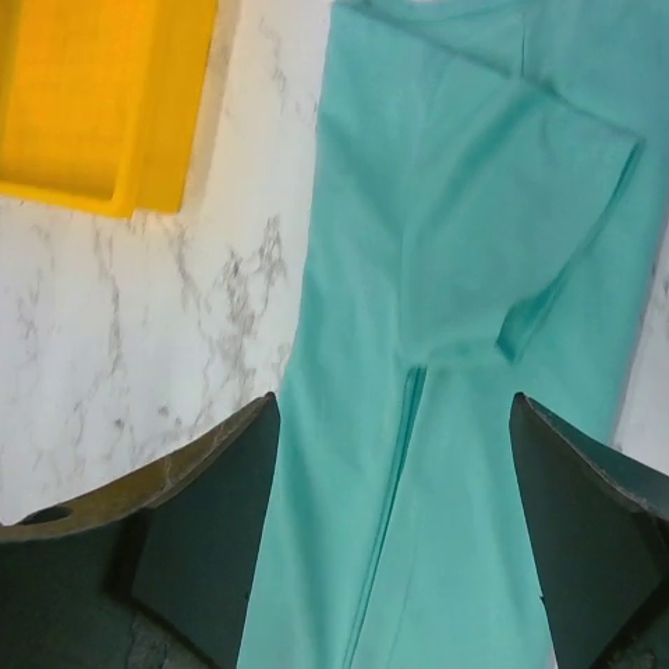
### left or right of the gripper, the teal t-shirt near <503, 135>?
right

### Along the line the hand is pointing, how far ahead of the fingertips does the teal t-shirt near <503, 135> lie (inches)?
8.3

